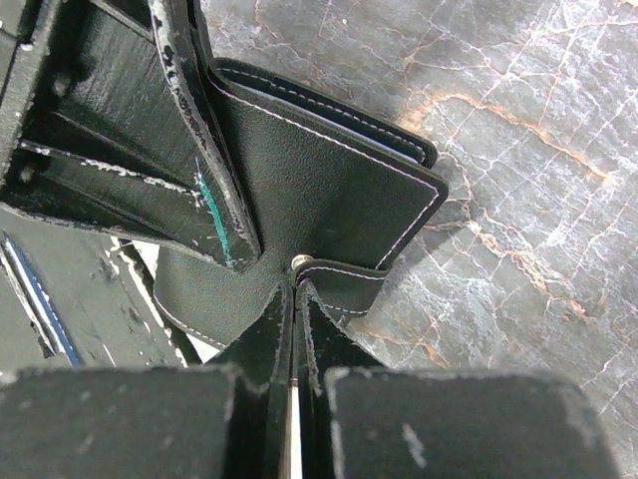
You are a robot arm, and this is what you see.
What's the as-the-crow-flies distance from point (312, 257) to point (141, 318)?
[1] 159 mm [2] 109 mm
[2] 109 mm
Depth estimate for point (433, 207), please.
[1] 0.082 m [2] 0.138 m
[2] 0.138 m
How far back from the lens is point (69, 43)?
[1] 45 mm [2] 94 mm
[2] 94 mm
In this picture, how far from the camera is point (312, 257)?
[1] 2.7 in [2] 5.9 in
[2] 5.9 in
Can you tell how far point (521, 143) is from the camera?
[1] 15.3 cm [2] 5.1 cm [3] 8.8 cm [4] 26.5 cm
[1] 15.3 cm
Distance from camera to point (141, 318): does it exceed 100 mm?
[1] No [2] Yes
[2] Yes
